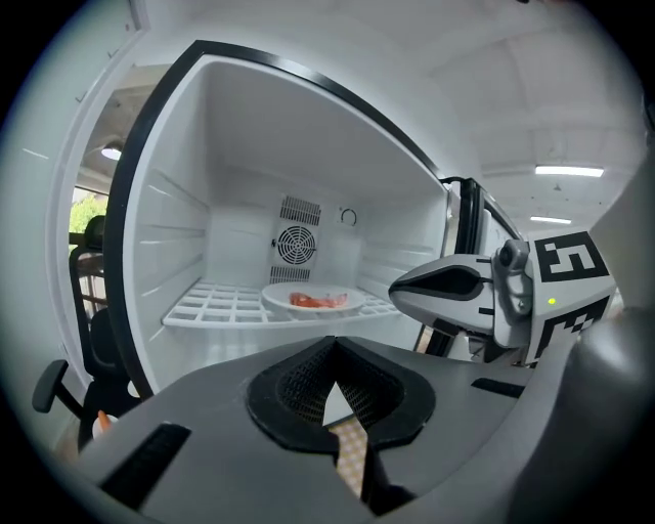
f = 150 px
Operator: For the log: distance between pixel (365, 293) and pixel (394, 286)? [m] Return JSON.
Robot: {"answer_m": 0.215}
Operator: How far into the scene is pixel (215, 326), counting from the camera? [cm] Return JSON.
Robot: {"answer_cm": 12.2}
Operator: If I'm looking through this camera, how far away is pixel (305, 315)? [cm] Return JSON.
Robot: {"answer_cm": 18.3}
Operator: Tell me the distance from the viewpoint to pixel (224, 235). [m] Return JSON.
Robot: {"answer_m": 0.248}
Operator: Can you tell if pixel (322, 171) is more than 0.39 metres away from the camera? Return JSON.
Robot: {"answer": false}
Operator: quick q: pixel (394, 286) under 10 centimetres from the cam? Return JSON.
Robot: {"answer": false}
